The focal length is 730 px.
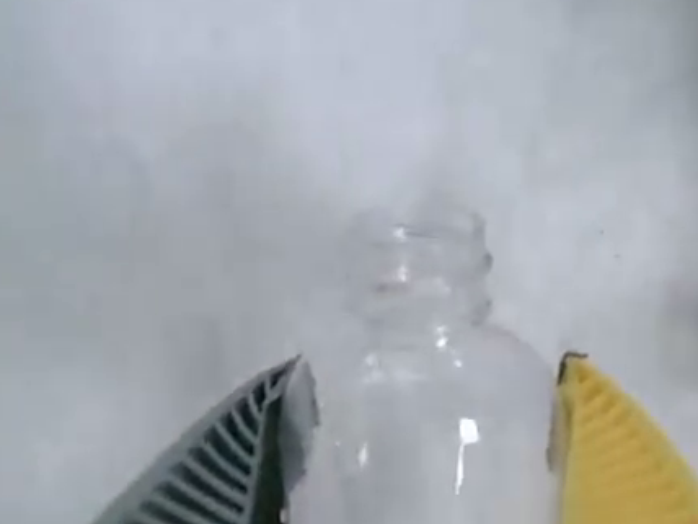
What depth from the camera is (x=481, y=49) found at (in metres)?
0.161

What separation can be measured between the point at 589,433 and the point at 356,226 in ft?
0.240

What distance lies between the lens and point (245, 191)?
0.166 meters

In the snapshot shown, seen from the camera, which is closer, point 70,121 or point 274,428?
point 274,428

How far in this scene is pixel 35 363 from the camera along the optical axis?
0.558 feet

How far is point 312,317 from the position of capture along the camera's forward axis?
164 millimetres

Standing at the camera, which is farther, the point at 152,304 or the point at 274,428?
the point at 152,304

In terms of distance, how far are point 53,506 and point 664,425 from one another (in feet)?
0.446

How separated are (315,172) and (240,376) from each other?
0.159 feet

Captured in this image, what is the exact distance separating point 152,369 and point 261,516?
0.078 m

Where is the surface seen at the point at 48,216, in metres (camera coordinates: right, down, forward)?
(-0.068, -0.010, 0.171)

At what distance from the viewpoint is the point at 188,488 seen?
9.8cm

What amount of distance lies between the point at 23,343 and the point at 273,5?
0.094 metres

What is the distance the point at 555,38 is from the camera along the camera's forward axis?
0.524ft

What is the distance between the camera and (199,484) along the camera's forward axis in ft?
0.324

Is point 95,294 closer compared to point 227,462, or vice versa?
point 227,462

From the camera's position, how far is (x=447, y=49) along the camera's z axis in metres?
0.162

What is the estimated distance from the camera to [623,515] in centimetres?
9.1

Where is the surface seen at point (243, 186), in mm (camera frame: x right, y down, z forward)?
(-23, -17, 166)

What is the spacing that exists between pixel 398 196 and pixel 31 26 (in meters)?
0.092

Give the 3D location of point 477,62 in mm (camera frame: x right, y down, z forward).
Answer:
(28, -44, 162)
